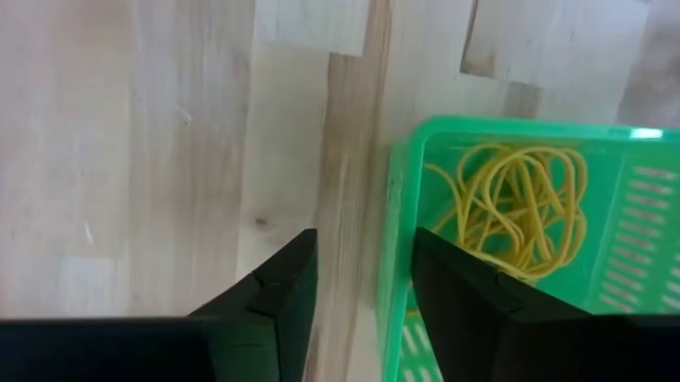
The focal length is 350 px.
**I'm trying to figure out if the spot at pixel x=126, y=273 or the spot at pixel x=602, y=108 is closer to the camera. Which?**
The spot at pixel x=126, y=273

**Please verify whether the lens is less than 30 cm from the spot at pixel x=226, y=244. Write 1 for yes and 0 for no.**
1

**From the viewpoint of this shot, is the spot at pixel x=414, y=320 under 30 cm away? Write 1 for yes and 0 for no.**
1

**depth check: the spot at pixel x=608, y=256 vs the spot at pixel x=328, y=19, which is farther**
The spot at pixel x=608, y=256

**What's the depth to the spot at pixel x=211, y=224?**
About 14.8 cm

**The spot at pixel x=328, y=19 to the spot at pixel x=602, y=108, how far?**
About 14.1 cm

